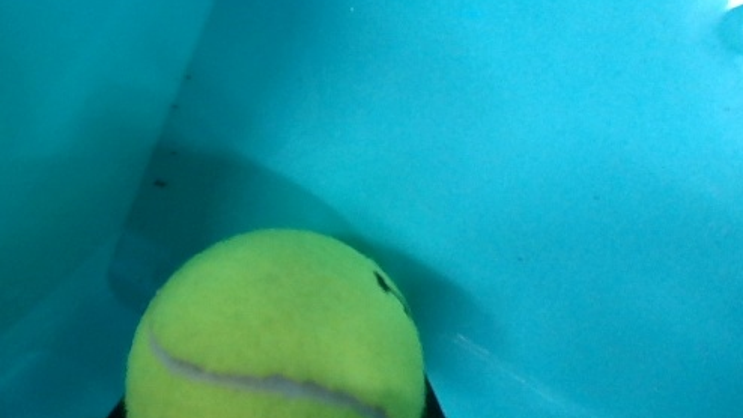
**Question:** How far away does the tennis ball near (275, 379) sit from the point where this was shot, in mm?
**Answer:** 104

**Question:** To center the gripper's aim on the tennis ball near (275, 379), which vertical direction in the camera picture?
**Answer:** up

